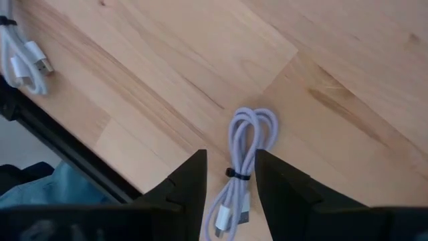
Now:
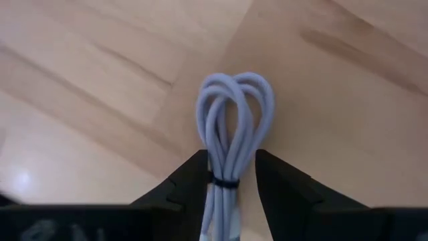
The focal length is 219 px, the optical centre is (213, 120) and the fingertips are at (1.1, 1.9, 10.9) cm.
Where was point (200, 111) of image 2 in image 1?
[232, 129]
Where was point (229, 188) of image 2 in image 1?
[244, 180]
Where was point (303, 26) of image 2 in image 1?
[312, 88]
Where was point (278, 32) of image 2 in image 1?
[296, 89]
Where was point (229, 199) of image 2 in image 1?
[243, 187]
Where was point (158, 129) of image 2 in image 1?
[209, 134]
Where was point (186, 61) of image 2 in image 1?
[236, 96]
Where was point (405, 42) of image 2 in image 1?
[375, 109]
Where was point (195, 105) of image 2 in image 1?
[229, 124]
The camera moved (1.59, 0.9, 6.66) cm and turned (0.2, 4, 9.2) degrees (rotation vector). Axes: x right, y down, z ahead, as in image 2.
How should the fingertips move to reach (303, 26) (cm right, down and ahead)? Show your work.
In image 1: (312, 88)
Lens distortion: small
Corrected for the turn = (312, 88) rotated by (-0.2, -4, -9.2) degrees = (288, 76)
Shift in y = 76 - 26 = 50 px
Pixels from centre = 76 - 120 = -44 px
Depth = (focal length * move down - pixels from centre * move ahead) / shift = (219 * 0.9 - (-44) * 6.66) / 50 = (197.1 - (-293.04)) / 50 = 490.14 / 50 = 9.8 cm
Right of the camera = (x - centre x) * depth / focal length = (303 - 213) * 9.8 / 219 = 4.0 cm
Down from the camera = (y - centre y) * depth / focal length = (26 - 120) * 9.8 / 219 = -4.2 cm
From the fingertips = (right, down, depth) - fingertips = (4.0, -4.2, 9.8) - (1.1, 1.9, 10.9) = (2.9, -6.1, -1.1) cm
Between the fingers? no
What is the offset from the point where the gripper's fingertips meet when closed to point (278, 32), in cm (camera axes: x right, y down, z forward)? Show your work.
In image 1: (296, 89)
Lens distortion: small
Corrected for the turn = (296, 89) rotated by (-0.2, -4, -9.2) degrees = (273, 79)
Shift in y = 79 - 32 = 47 px
Pixels from centre = 79 - 120 = -41 px
Depth = (focal length * move down - pixels from centre * move ahead) / shift = (219 * 0.9 - (-41) * 6.66) / 47 = (197.1 - (-273.06)) / 47 = 470.16 / 47 = 10.0 cm
Right of the camera = (x - centre x) * depth / focal length = (278 - 213) * 10.0 / 219 = 3.0 cm
Down from the camera = (y - centre y) * depth / focal length = (32 - 120) * 10.0 / 219 = -4.0 cm
From the fingertips = (right, down, depth) - fingertips = (3.0, -4.0, 10.0) - (1.1, 1.9, 10.9) = (1.9, -5.9, -0.9) cm
Between the fingers? no
